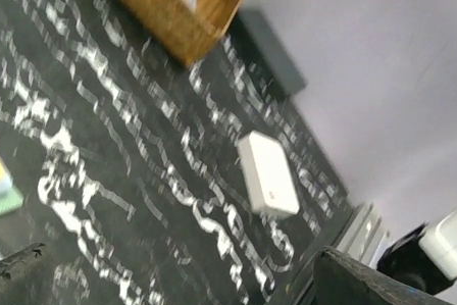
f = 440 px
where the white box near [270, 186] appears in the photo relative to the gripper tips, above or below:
Above.
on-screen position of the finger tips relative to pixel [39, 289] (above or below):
Above.
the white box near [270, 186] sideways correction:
Right: 10.3 cm.
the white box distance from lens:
54.4 cm.
